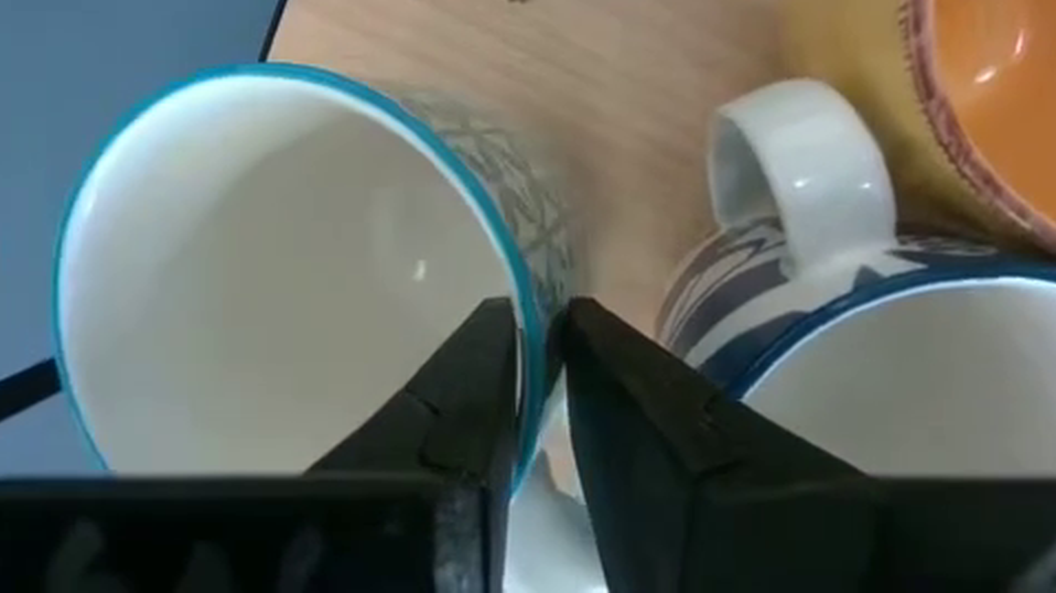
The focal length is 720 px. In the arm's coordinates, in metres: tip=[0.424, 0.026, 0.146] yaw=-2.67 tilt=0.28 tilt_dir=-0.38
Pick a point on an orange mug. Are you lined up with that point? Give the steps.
Orange mug: pixel (1021, 1)
Where the gripper would land: (577, 220)
Gap right in the image ≈ 0.113 m
Gap up in the image ≈ 0.059 m
Image right, in the arm's axes = (cos(yaw), sin(yaw)) = (cos(-2.67), sin(-2.67)) = (-0.891, -0.454)
Image up, in the arm's axes = (-sin(yaw), cos(yaw)) = (0.454, -0.891)
Move = gap right × image right + gap up × image up = 0.113 × (-0.891, -0.454) + 0.059 × (0.454, -0.891) = (-0.074, -0.104) m
Goal = tip + move = (0.424, 0.026) + (-0.074, -0.104) = (0.350, -0.078) m
Length of the move = √((-0.074)² + (-0.104)²) = 0.128 m
Lined up (within 0.02 m)? 0.128 ≥ 0.02, so no
